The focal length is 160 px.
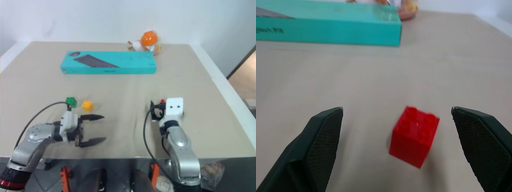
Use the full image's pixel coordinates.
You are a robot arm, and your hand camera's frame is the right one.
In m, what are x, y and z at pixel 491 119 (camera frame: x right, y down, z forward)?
(0.050, 0.011, 0.073)

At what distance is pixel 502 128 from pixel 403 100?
0.130 metres

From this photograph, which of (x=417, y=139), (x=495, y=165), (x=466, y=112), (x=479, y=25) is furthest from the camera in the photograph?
(x=479, y=25)

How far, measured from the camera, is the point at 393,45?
1.043ft

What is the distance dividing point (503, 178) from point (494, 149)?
0.034 feet

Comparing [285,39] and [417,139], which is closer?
[417,139]

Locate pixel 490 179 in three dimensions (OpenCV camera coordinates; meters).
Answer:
(0.045, 0.035, 0.067)

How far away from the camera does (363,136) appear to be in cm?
15.3

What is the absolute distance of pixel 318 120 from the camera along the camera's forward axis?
73 millimetres

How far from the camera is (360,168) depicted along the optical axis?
0.129 metres

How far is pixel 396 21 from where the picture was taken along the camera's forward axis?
30.6 centimetres

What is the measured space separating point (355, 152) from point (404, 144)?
0.046 metres

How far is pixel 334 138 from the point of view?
0.083 metres

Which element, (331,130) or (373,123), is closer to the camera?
(331,130)

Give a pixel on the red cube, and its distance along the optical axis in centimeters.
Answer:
(414, 135), 11.9 centimeters

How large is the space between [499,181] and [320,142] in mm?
73

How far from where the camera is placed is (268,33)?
0.288 metres

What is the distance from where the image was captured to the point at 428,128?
12.1cm
